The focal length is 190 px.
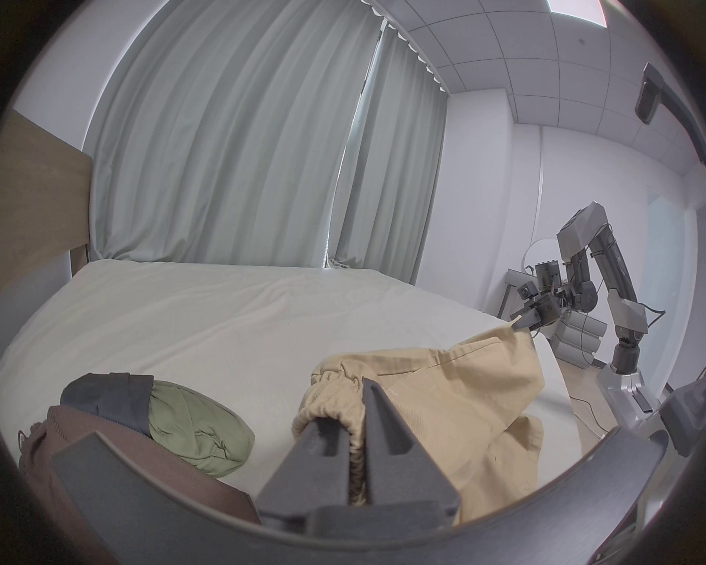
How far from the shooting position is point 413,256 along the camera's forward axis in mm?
2123

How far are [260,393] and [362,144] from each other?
1.599 meters

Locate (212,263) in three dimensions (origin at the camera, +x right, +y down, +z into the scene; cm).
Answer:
(-76.4, -10.5, 89.3)

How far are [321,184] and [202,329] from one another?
1.124 metres

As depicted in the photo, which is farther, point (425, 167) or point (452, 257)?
point (452, 257)

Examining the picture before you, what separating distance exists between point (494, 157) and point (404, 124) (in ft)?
3.728

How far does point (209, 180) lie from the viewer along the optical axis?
0.758m

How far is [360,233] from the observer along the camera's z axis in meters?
1.532

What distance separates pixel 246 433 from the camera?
0.564 feet

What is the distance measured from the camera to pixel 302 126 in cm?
94.3

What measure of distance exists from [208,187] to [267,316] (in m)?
0.816

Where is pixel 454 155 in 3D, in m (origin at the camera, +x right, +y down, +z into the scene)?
(1.227, -1.533, 1.861)

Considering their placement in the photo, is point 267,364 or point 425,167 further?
point 425,167

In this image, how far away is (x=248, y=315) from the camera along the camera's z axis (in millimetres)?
474

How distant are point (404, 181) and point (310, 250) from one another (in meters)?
1.160

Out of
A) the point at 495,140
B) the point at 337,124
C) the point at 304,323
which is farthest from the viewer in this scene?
the point at 495,140

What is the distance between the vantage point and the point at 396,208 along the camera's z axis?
175.9 centimetres

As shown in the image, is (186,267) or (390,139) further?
(390,139)

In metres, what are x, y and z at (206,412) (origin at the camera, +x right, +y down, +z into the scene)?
(-0.173, 0.154, 0.163)

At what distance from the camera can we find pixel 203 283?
1.966ft

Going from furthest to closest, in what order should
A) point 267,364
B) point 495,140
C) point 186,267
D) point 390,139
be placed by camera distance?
point 495,140, point 390,139, point 186,267, point 267,364

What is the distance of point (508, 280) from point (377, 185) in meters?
1.814

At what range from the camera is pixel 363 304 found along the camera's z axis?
77.2 cm
